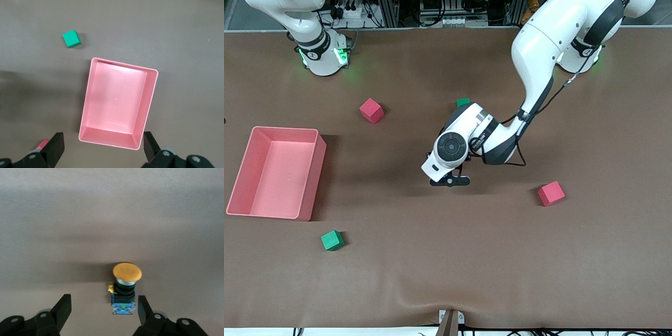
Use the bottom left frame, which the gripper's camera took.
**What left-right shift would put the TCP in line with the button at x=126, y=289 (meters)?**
Right by 0.028 meters.

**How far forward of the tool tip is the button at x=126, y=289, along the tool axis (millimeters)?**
21 millimeters.

